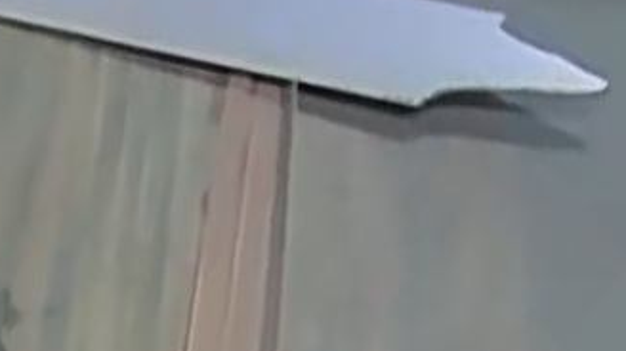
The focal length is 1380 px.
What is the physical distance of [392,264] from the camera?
68.0 cm

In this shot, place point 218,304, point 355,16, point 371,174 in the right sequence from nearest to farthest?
point 218,304
point 371,174
point 355,16

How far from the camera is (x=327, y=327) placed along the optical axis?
652mm

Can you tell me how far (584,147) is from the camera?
0.740 meters

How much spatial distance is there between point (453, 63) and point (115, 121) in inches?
7.42

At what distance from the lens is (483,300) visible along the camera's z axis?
2.228 feet

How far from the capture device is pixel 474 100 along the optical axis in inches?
29.56

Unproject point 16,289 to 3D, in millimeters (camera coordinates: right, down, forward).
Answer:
(-142, 54, 651)

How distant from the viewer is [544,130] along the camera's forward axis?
2.459 feet

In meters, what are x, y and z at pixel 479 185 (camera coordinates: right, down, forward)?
(0.087, 0.006, 0.729)

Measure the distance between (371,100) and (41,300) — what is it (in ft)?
0.684

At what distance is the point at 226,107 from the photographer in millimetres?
735

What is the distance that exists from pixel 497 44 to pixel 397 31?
0.186 feet

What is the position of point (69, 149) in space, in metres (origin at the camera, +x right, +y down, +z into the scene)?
(-0.127, -0.014, 0.713)

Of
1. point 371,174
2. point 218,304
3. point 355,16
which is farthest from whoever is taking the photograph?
point 355,16

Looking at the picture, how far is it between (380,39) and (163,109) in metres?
0.136

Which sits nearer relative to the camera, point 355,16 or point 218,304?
point 218,304

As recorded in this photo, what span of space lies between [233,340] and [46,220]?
0.121 meters

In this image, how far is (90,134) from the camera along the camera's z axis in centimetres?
71.9

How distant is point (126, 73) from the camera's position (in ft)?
2.476

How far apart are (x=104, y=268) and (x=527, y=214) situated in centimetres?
22.0

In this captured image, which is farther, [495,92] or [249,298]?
[495,92]
